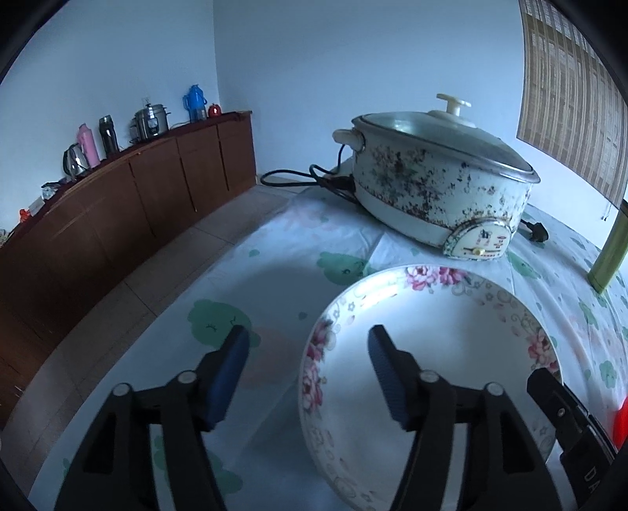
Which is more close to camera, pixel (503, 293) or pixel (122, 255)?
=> pixel (503, 293)
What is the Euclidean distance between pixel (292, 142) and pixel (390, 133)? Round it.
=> 191 cm
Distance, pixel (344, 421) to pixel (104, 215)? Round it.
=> 170 cm
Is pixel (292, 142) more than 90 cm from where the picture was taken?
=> yes
